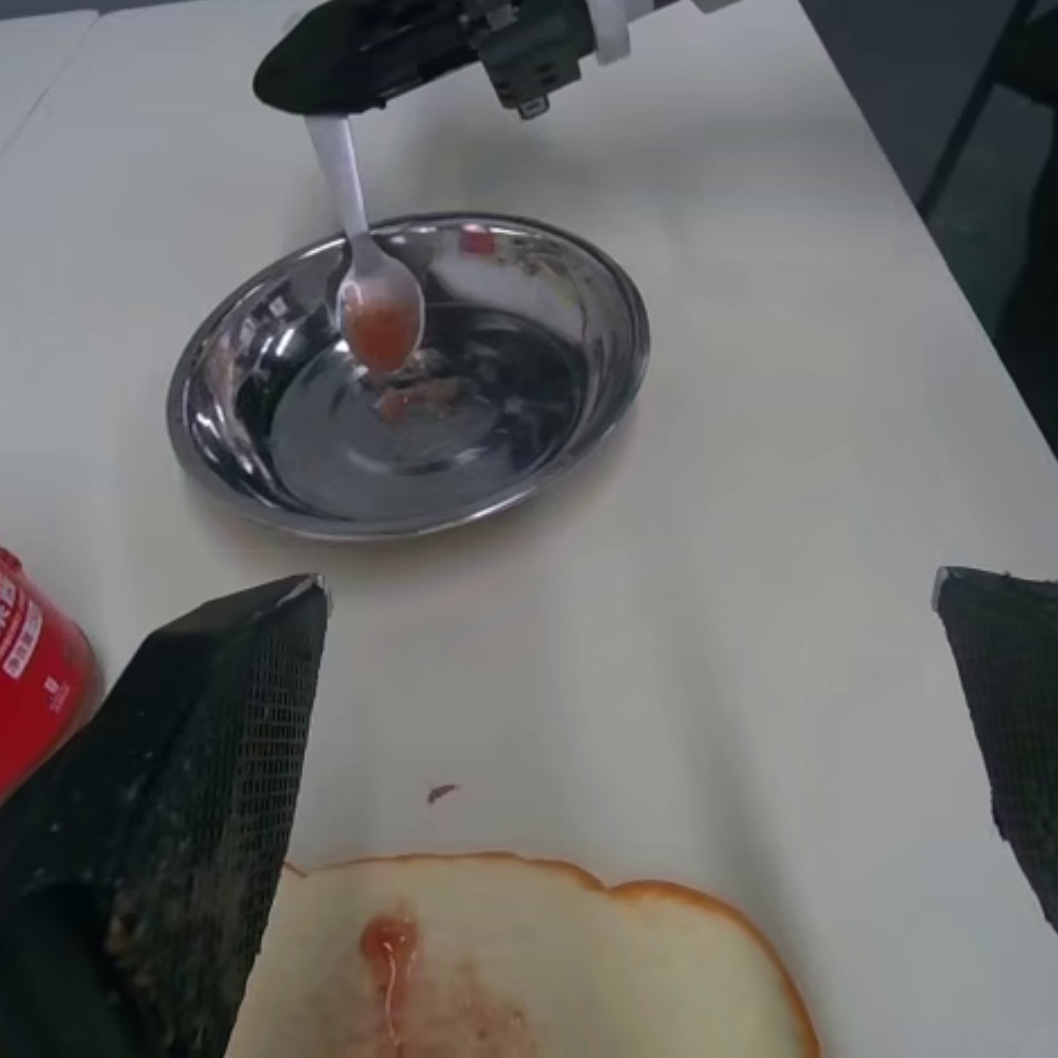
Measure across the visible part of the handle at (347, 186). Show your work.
Real span ≈ 3.7 cm
Edges: (326, 117), (362, 236)
Span in the image = √((362 − 326)² + (236 − 117)²) = 124 px
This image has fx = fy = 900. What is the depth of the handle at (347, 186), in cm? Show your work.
Depth = focal length × real span ÷ span in the image = 900 × 3.7 ÷ 124 = 26.9 cm
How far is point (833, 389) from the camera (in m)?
0.265
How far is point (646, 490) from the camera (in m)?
0.247
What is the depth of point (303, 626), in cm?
9.2
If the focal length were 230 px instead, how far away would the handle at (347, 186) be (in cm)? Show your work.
Depth = focal length × real span ÷ span in the image = 230 × 3.7 ÷ 124 = 6.9 cm
